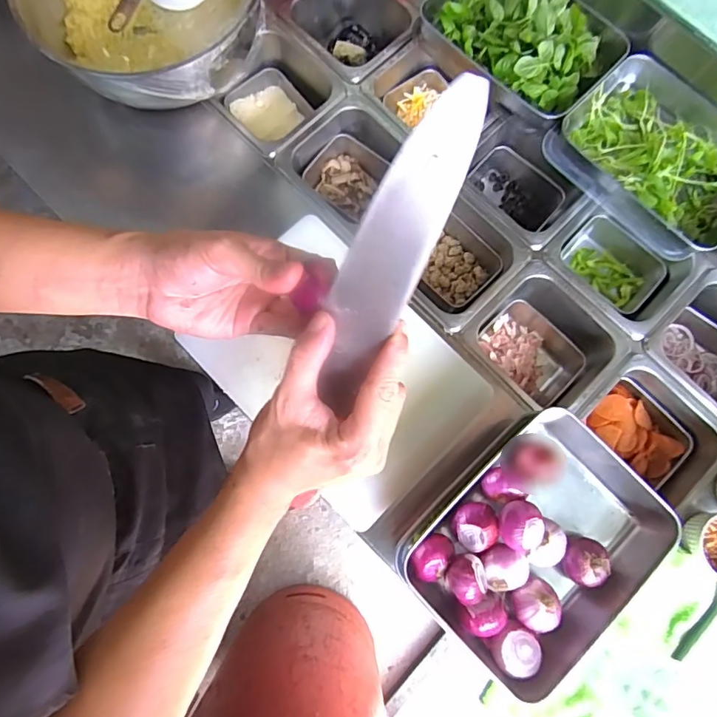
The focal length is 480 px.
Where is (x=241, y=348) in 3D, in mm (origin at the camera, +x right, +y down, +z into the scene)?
(-148, -13, 611)

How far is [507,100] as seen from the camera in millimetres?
668

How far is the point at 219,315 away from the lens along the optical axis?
36.5 cm

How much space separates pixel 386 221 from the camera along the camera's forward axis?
265mm

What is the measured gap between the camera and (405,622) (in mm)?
1292

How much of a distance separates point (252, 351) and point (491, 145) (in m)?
0.45

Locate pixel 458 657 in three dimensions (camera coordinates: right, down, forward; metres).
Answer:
(0.252, 0.752, 1.215)

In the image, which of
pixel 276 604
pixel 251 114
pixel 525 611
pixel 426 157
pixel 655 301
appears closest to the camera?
pixel 426 157

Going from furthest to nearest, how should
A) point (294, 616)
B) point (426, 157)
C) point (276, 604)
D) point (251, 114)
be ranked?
point (276, 604)
point (294, 616)
point (251, 114)
point (426, 157)

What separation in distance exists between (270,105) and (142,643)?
2.435ft

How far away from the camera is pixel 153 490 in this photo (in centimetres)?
53.2

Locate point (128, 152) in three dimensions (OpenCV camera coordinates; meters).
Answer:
(-0.346, -0.310, 0.727)

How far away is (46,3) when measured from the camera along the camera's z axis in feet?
2.10

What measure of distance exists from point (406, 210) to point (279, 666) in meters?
0.81

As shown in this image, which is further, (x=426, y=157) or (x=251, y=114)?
(x=251, y=114)

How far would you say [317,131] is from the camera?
0.69 metres

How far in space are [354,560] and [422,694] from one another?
34.9 cm

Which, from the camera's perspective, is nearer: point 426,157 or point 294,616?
point 426,157

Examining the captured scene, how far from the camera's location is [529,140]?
694 mm

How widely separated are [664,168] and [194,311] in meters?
0.67

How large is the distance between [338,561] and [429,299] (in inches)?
37.29

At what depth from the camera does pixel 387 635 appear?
1.29 metres

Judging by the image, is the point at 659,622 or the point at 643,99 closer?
the point at 659,622
